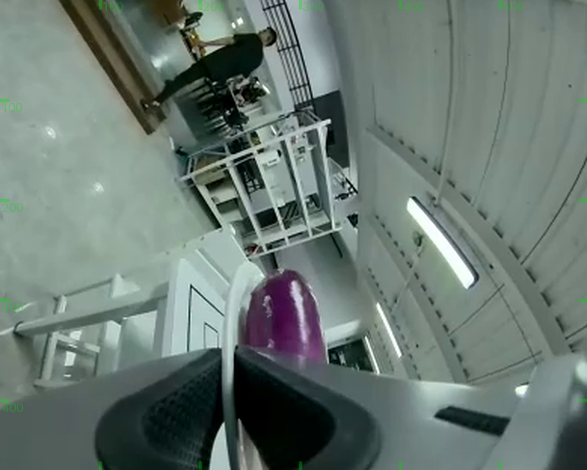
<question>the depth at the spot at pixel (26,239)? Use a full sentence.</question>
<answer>From the lens, the spot at pixel (26,239) is about 54 cm away.</answer>
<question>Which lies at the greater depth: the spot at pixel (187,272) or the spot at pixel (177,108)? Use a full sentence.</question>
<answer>Of the spot at pixel (187,272) and the spot at pixel (177,108), the camera is farther from the spot at pixel (177,108).</answer>
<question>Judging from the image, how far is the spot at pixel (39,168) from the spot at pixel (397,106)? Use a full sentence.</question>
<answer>The distance from the spot at pixel (39,168) to the spot at pixel (397,106) is 360 cm.</answer>
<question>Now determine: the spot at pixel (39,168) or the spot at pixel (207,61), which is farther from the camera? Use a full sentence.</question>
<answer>Between the spot at pixel (39,168) and the spot at pixel (207,61), the more distant from the lens is the spot at pixel (207,61).</answer>
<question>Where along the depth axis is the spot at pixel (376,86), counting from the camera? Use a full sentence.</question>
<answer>The depth of the spot at pixel (376,86) is 297 cm.</answer>
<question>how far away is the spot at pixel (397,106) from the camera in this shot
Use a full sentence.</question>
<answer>The picture puts the spot at pixel (397,106) at a depth of 277 cm.</answer>
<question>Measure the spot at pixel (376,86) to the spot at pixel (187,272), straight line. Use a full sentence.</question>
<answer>In the real scene, the spot at pixel (376,86) and the spot at pixel (187,272) are separated by 361 cm, point to point.</answer>
